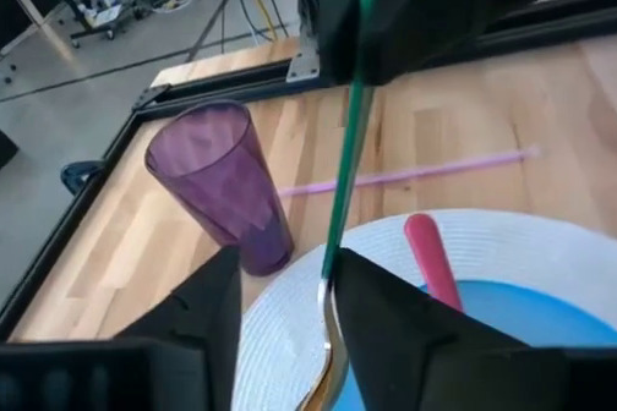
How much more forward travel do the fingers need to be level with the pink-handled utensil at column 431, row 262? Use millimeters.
117
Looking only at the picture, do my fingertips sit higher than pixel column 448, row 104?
no
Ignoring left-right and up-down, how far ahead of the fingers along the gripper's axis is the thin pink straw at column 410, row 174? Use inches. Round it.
12
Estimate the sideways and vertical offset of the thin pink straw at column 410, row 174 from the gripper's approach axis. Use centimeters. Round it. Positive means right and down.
(15, 6)
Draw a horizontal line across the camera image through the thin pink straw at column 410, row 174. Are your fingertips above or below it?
below
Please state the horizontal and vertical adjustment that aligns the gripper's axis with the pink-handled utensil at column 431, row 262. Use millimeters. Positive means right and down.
(98, 66)
